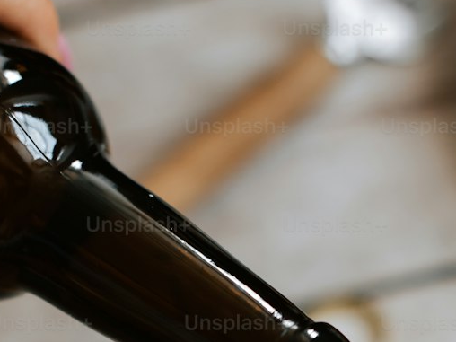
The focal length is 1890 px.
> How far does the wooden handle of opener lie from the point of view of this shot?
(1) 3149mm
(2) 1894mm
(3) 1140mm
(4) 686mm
(4) 686mm
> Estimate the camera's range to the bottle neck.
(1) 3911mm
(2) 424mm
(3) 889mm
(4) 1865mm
(2) 424mm
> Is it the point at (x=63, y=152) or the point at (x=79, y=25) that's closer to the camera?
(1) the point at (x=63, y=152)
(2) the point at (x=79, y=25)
(1) the point at (x=63, y=152)
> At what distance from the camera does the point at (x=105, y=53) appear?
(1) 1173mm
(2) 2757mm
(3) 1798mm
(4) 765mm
(4) 765mm
